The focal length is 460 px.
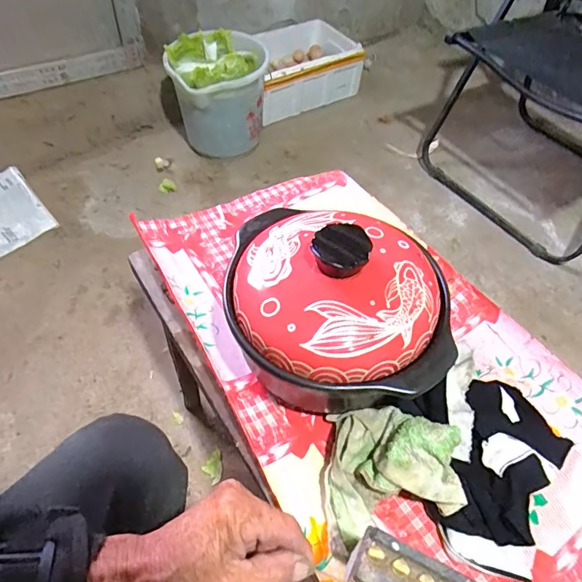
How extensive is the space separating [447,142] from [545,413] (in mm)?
1087

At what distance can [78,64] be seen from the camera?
1.273 metres

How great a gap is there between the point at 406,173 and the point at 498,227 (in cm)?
30.7

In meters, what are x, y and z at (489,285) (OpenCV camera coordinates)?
(0.467, -0.013, 1.075)

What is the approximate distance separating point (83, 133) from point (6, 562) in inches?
49.99

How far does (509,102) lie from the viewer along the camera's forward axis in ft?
5.500

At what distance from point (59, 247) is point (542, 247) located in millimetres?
1189

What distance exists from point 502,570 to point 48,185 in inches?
50.99

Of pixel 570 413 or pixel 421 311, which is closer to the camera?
pixel 421 311

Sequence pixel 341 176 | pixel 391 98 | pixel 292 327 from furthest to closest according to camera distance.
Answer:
pixel 391 98 → pixel 341 176 → pixel 292 327

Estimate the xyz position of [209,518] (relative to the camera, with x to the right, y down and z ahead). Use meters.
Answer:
(-0.051, 0.142, 0.286)

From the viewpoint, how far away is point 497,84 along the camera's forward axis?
1.745 meters

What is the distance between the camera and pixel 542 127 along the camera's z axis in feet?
4.953

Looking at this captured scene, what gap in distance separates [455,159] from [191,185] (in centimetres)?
78.8

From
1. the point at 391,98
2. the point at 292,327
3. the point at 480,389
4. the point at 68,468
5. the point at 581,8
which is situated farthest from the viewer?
the point at 391,98

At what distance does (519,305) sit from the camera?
104.9 cm

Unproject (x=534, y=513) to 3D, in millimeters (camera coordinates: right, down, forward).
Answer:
(250, 228, 468)

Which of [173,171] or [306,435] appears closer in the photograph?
[306,435]

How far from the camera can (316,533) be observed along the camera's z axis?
0.453 meters

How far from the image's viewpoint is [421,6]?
1887mm

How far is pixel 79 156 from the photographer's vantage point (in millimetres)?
1288

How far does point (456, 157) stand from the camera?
1389 millimetres

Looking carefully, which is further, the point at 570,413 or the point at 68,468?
the point at 570,413
